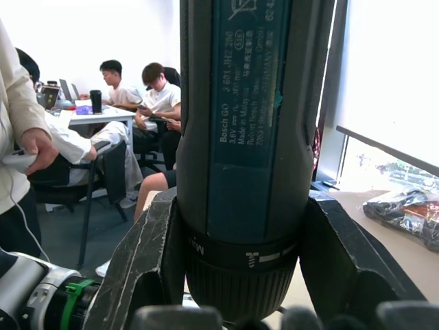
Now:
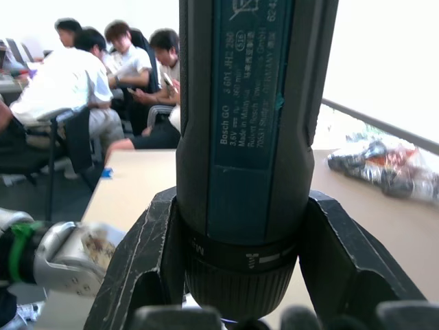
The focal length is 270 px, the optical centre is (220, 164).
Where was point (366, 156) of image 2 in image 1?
[405, 205]
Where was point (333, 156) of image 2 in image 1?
[368, 202]
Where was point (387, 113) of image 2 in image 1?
[426, 154]
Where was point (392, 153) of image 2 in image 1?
[433, 203]
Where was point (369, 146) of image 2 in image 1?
[408, 194]
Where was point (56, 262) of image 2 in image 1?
hidden
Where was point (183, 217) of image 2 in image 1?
on the gripper
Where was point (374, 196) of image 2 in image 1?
[416, 250]
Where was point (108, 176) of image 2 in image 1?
hidden
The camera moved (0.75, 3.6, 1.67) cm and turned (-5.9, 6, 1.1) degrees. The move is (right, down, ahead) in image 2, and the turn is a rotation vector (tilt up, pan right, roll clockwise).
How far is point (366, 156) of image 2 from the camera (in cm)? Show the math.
Same point in image 1: (405, 205)
Lens distortion: small
Without the rotation = (405, 205) rotated by (5.9, -6, -1.1) degrees = (365, 172)
Parallax in y = 172 - 156 = 16 px
Pixels from centre = 172 - 164 = 8 px
Depth = (focal length * move down - pixels from centre * move ahead) / parallax = (270 * 3.6 - 8 * 1.67) / 16 = (972 - 13.36) / 16 = 958.64 / 16 = 59.9 cm
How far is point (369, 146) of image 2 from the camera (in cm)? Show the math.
Same point in image 1: (408, 194)
Lens distortion: small
Without the rotation = (408, 194) rotated by (5.9, -6, -1.1) degrees = (368, 162)
Parallax in y = 162 - 146 = 16 px
Pixels from centre = 162 - 164 = -2 px
Depth = (focal length * move down - pixels from centre * move ahead) / parallax = (270 * 3.6 - (-2) * 1.67) / 16 = (972 - (-3.34)) / 16 = 975.34 / 16 = 61.0 cm
